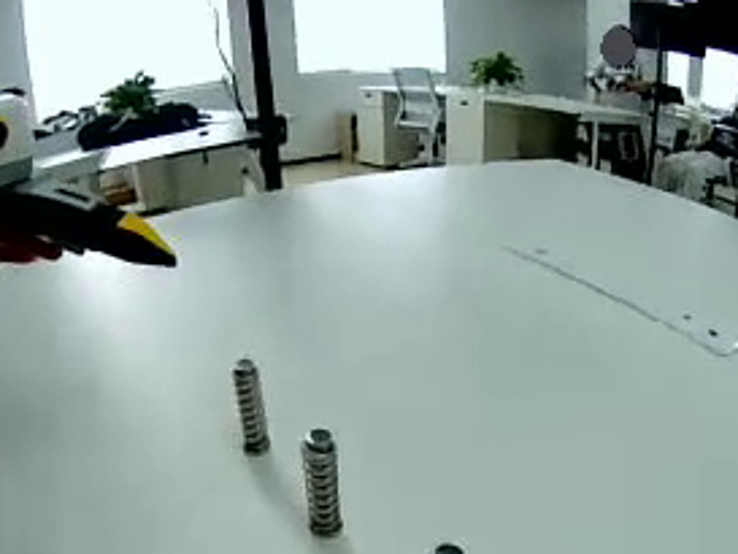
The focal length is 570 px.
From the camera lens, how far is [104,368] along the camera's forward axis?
0.423 m

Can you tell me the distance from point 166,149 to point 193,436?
805 mm

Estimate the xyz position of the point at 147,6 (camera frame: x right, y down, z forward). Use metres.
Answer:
(-1.677, -2.305, 4.026)

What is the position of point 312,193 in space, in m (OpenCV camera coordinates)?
(-0.092, -0.143, 0.952)

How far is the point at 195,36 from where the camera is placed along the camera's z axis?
4.299 metres

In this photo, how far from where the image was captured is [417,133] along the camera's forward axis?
494.4 centimetres

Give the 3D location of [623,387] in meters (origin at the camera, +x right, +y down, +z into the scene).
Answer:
(0.188, 0.072, 0.386)

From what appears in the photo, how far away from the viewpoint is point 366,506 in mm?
278

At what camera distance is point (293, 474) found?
0.995 feet

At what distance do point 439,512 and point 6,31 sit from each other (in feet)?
15.790

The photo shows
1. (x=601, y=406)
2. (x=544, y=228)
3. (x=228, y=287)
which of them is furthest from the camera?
(x=544, y=228)

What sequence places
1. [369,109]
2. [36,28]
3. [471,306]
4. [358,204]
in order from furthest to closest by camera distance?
[369,109] > [36,28] > [358,204] > [471,306]

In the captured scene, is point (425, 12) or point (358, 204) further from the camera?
point (425, 12)

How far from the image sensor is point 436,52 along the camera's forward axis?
555.0cm

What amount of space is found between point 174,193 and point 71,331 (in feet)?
9.081

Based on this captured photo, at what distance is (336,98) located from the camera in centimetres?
527.3

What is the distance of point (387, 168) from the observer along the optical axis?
5045 mm

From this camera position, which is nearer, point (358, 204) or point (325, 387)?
point (325, 387)

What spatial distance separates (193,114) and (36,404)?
226.5 centimetres

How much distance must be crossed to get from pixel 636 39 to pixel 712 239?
338.2 centimetres

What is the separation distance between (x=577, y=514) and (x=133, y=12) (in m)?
4.799

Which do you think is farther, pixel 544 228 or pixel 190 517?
pixel 544 228

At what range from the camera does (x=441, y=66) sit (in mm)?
5623
